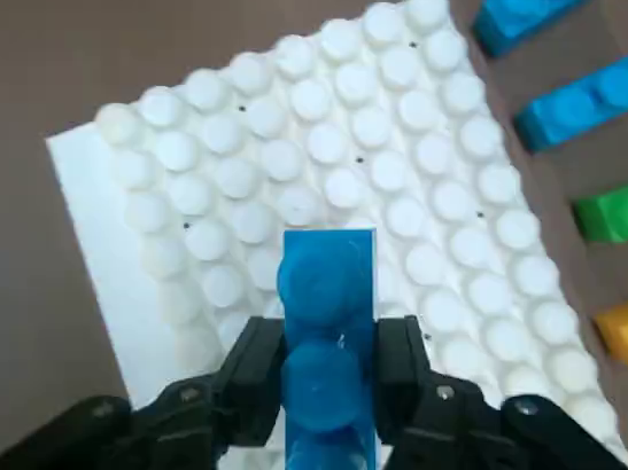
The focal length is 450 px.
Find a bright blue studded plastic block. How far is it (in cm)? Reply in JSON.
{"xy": [560, 115], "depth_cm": 27.2}
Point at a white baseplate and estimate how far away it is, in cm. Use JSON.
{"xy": [359, 125], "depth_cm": 28.8}
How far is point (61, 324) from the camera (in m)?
0.310
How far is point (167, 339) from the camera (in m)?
0.298
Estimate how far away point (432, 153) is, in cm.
28.6
